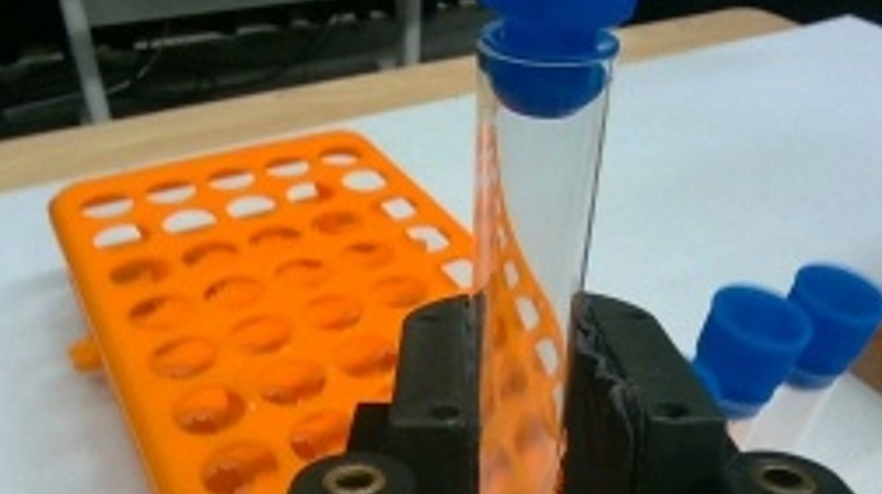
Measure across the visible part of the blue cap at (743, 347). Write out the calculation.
Physical size ≈ 1.5 cm
Endpoints: (706, 322), (784, 375)
Size in the image = √((784 - 706)² + (375 - 322)²) = 94 px
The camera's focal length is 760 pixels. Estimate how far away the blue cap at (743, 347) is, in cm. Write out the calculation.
Distance = focal length × physical size / size in the image = 760 × 1.5 / 94 = 12.1 cm
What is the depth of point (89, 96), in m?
1.571
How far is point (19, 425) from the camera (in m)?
0.249
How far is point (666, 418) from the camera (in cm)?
7.4
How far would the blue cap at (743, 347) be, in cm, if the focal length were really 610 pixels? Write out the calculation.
Distance = focal length × physical size / size in the image = 610 × 1.5 / 94 = 9.7 cm
